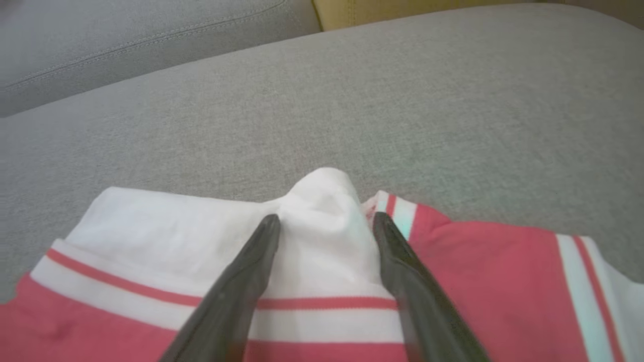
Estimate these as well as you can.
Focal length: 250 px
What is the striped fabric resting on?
A grey upholstered surface
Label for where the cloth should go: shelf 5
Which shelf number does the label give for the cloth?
The label says the cloth should go on shelf 5.
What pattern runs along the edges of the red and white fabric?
Red and white stripes
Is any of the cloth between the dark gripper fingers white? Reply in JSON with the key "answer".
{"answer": "yes"}
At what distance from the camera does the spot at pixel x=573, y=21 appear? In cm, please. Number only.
21.0
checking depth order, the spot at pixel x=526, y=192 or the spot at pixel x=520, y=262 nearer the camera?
spot at pixel x=520, y=262
